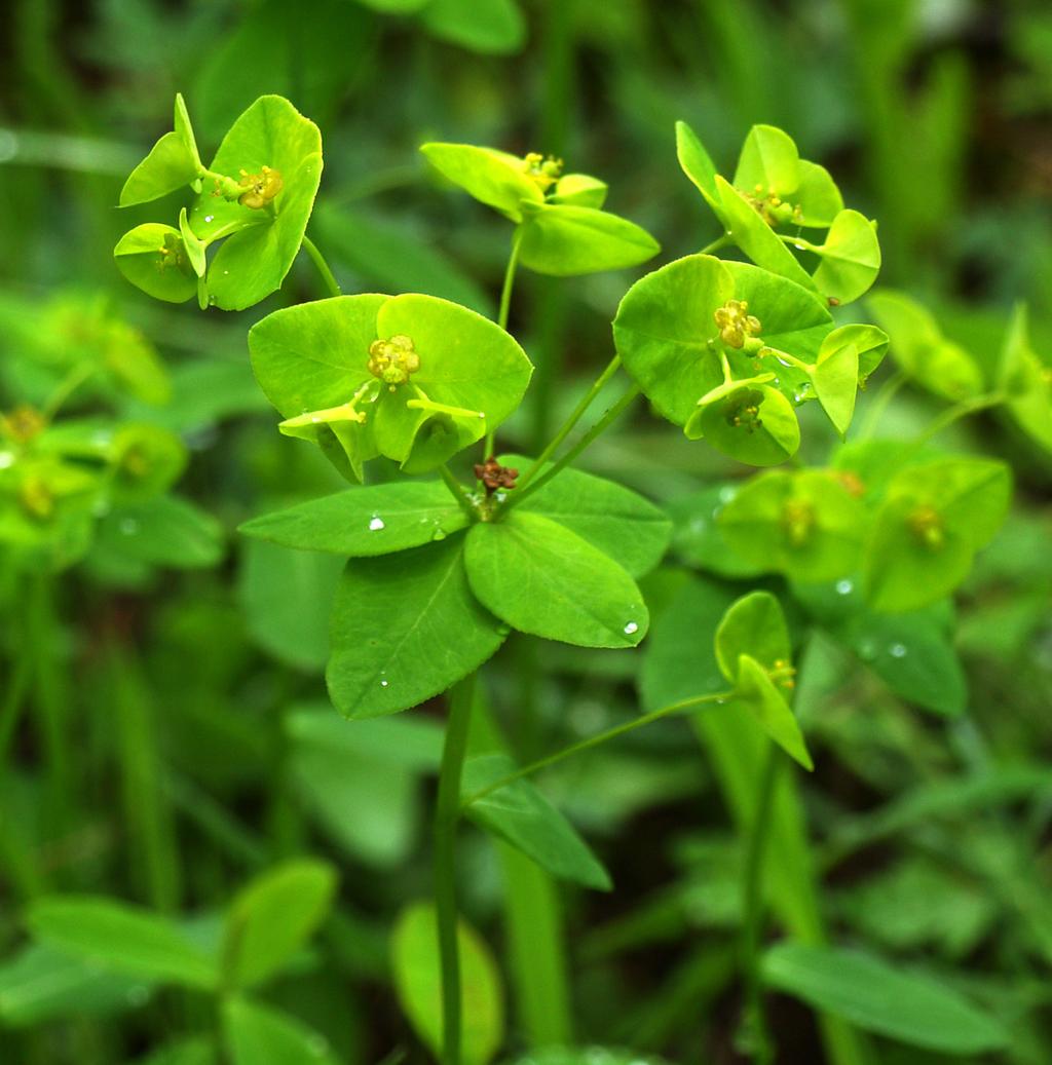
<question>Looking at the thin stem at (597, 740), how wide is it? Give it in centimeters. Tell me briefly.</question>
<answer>About 0.1 centimetres.</answer>
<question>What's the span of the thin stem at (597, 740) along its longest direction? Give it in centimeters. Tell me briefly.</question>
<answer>Best guess, 3.4 centimetres.</answer>
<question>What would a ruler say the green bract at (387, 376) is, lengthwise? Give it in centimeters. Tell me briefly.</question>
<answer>Around 3.0 centimetres, longest side.</answer>
